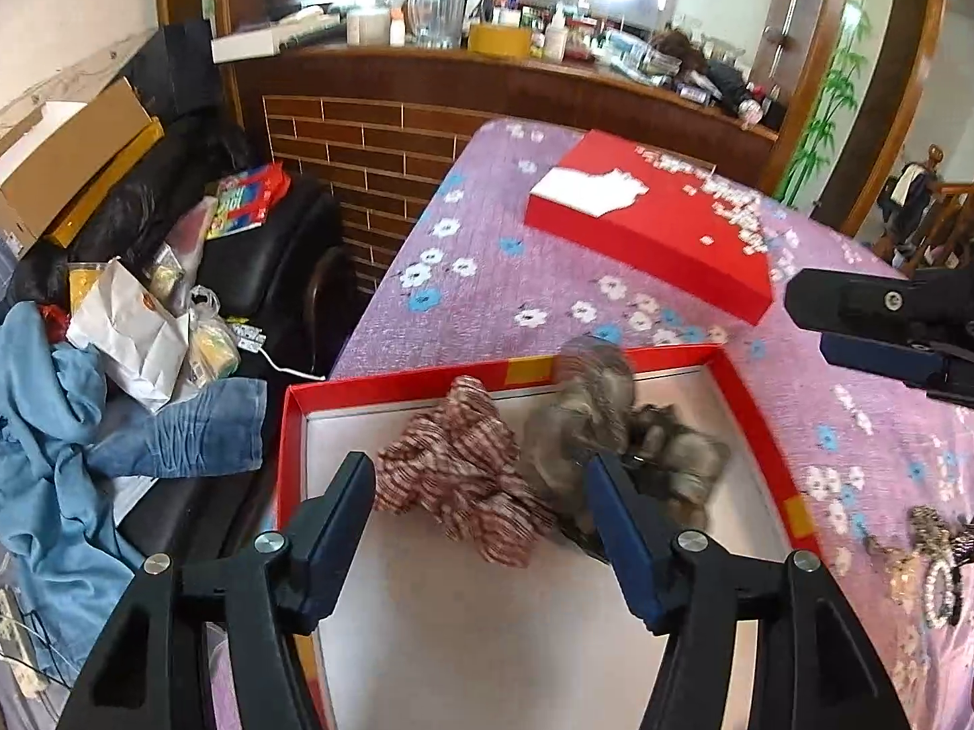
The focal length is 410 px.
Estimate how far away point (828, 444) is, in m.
0.24
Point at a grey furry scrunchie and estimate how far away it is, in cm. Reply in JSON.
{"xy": [594, 421], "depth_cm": 16.2}
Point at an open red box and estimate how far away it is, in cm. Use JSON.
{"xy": [765, 434], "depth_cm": 20.6}
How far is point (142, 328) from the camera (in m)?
0.47
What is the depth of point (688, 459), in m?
0.17
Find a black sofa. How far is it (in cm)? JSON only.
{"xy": [271, 253], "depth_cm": 69.4}
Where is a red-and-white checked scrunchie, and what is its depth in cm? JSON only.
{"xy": [473, 488], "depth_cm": 16.8}
